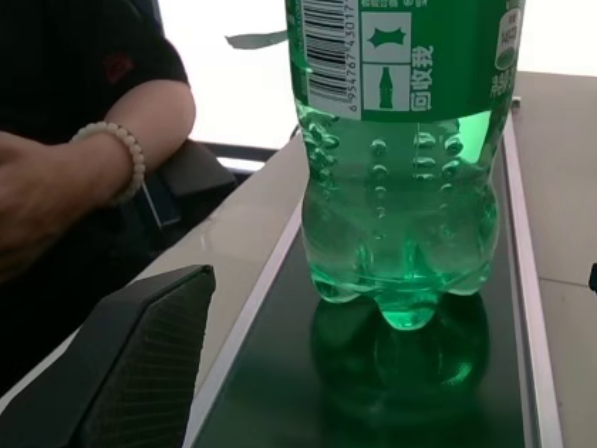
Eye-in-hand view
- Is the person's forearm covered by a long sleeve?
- No, the person's forearm is bare.
- Can you tell how far the bottle located at <408, 98> is from the camera?
- 13.2 cm
- what depth is pixel <275, 259> at
- 20.5 cm
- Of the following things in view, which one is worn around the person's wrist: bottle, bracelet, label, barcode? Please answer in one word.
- Bracelet
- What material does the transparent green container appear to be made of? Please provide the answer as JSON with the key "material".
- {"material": "plastic"}
- In this picture, how far from the camera is pixel <333, 344>?
- 16.7 cm
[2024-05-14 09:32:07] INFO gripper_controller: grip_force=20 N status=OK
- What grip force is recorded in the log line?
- The recorded grip force is 20 N.
- Would you say pixel <27, 78> sits under 80 cm away from the camera? True or false?
- True
